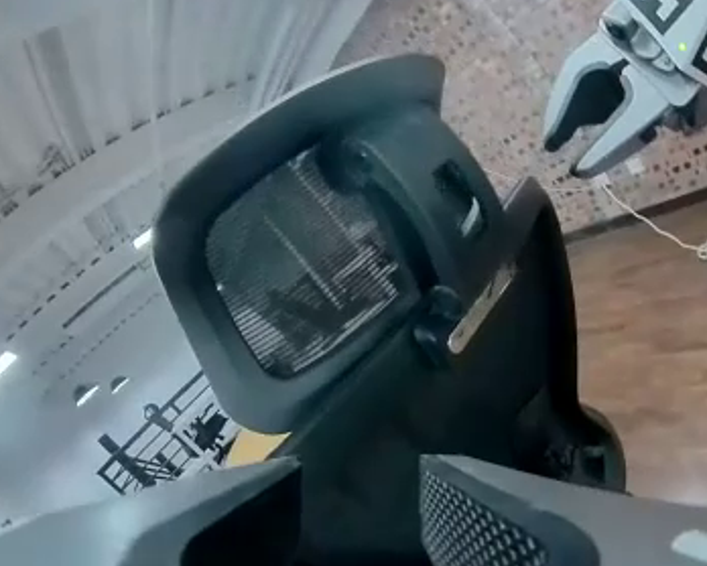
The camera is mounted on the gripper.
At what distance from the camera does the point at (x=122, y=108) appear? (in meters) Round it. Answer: 2.0
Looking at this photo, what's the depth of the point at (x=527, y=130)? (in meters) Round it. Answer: 1.9
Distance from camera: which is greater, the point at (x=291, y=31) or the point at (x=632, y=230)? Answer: point at (x=291, y=31)
